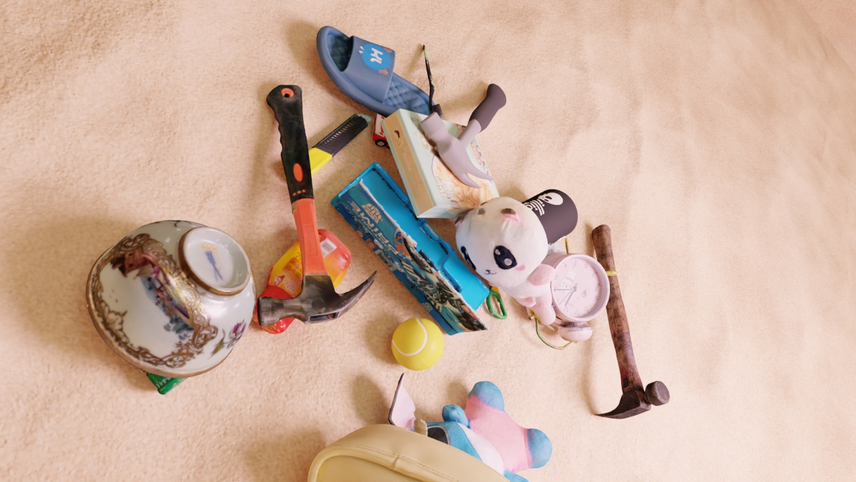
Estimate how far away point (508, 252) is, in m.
0.787
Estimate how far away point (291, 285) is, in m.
0.684
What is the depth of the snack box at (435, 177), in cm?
86.7
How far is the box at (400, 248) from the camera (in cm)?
78.9
